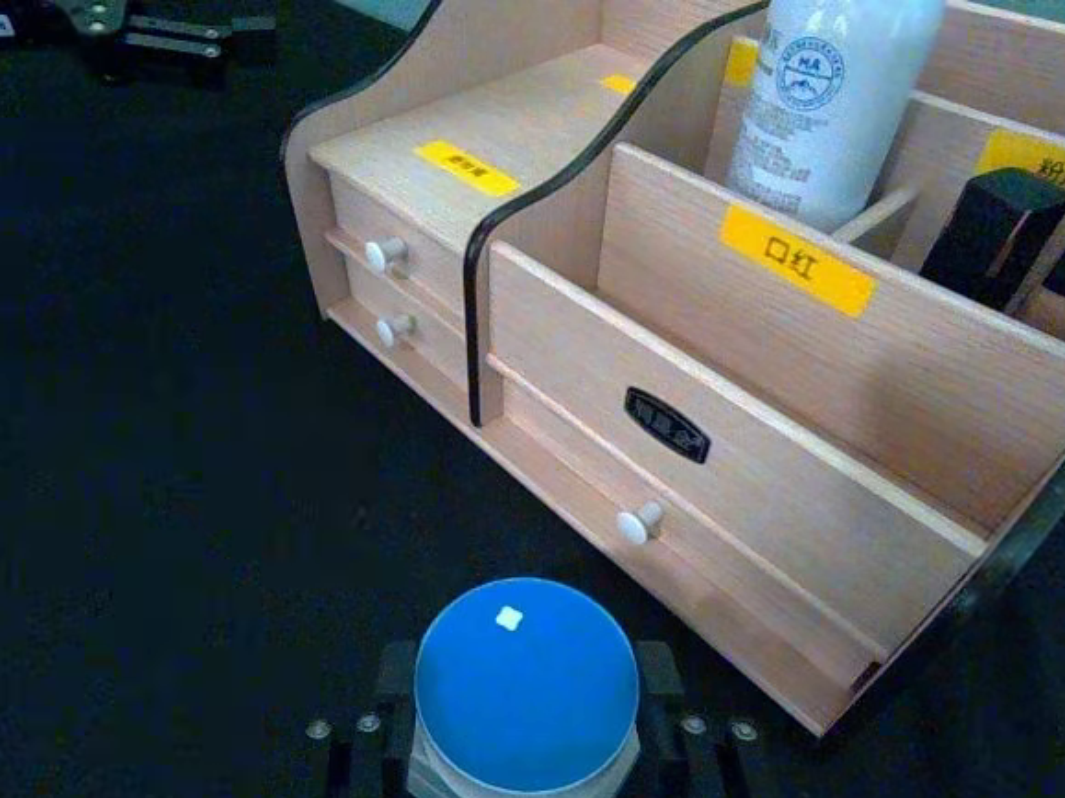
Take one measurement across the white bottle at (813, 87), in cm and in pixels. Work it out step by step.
Real span ≈ 4.3 cm
Edges: (759, 65), (900, 122)
Span in the image = √((900 − 759)² + (122 − 65)²) = 152 px
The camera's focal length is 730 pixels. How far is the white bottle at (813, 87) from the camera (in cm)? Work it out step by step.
Depth = focal length × real span ÷ span in the image = 730 × 4.3 ÷ 152 = 20.7 cm
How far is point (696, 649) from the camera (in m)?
0.23
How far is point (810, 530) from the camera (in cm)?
18.4
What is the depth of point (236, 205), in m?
0.42
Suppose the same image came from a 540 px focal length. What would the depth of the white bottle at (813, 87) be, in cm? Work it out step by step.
Depth = focal length × real span ÷ span in the image = 540 × 4.3 ÷ 152 = 15.3 cm
